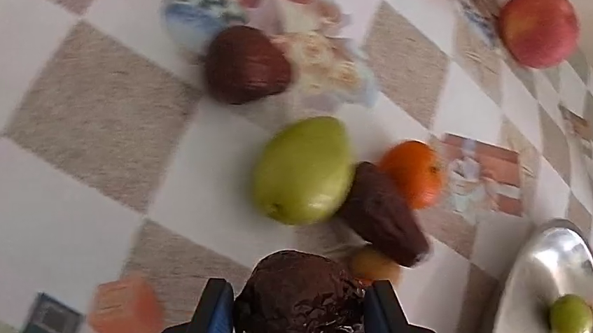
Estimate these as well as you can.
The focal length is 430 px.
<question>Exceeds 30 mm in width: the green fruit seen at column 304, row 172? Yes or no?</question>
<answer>Yes.</answer>
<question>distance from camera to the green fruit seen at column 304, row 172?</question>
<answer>0.165 m.</answer>
